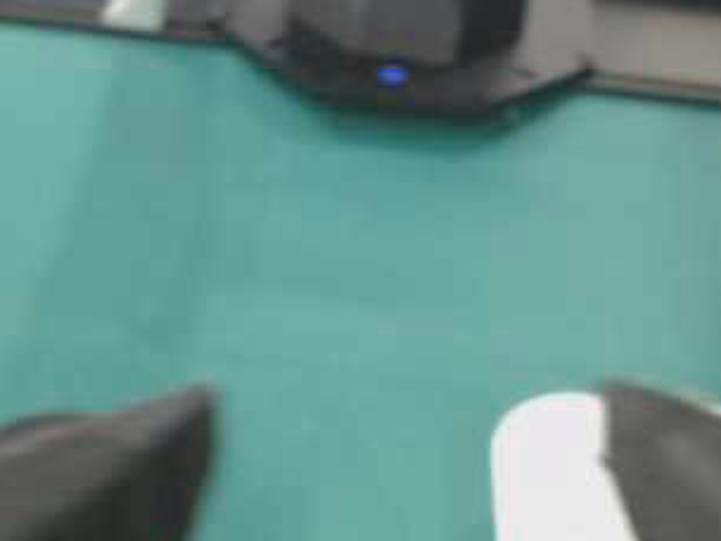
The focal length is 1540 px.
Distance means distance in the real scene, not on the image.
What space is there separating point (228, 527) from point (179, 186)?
7.97 inches

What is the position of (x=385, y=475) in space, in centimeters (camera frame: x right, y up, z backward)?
(0.9, -7.2, -54.1)

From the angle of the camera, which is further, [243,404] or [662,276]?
[662,276]

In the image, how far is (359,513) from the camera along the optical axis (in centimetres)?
52.5

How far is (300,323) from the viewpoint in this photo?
604 millimetres

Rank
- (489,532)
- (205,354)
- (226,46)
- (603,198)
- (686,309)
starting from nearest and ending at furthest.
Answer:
(489,532)
(205,354)
(686,309)
(603,198)
(226,46)

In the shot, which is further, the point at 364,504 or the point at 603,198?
the point at 603,198

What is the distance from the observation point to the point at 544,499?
519 mm

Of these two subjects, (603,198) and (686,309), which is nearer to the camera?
(686,309)

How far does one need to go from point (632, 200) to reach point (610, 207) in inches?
0.50

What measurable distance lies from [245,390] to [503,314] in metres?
0.117

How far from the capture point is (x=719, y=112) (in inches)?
30.60

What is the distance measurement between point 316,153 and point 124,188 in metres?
0.091

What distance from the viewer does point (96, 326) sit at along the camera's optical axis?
0.591 metres

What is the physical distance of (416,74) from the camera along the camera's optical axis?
73.2 cm

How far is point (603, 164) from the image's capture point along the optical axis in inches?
28.45

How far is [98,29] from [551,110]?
0.226 m

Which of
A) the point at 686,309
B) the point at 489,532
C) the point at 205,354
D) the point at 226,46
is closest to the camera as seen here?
the point at 489,532

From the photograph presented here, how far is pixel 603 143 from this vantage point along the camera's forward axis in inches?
29.08

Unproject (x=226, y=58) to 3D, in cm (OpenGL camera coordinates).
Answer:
(-6.5, 10.4, -76.7)

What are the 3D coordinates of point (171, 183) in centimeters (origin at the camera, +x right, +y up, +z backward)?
(-8.1, 3.7, -67.3)

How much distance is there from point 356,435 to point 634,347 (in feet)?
0.422

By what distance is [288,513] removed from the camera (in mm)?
522
